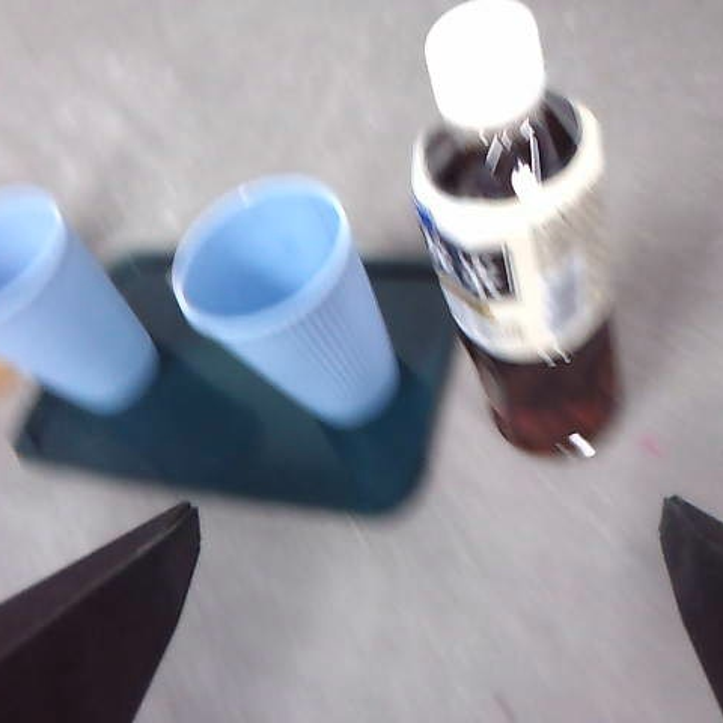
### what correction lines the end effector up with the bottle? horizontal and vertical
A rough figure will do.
Right by 2 cm, then up by 5 cm

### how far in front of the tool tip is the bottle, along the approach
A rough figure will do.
About 10 cm

